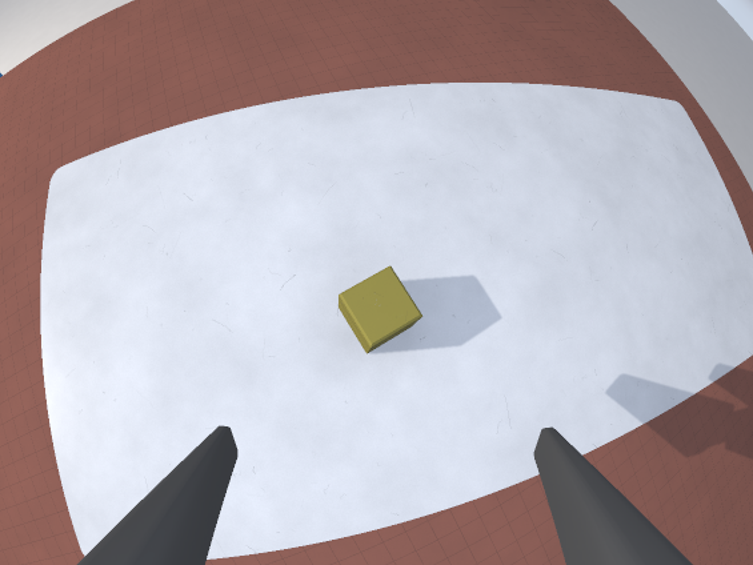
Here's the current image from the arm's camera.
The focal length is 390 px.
The in-plane displacement between the gripper axis and the surface at (445, 0) amounts to 2.5 inches right and 9.2 inches up.
The off-center distance of the surface at (52, 269) from the gripper centerline is 9.9 inches left.
The straight-line distance between the gripper tips and the cube is 4.2 inches.
The forward offset of the surface at (52, 269) from the gripper's fingertips along the tool axis is 5.1 inches.
